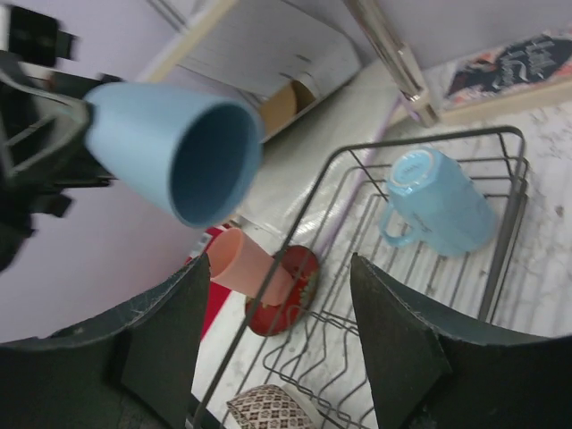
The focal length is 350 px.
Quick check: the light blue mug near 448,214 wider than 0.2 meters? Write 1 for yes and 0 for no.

0

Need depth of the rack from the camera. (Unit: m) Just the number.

0.466

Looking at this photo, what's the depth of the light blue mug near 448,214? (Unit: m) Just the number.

0.342

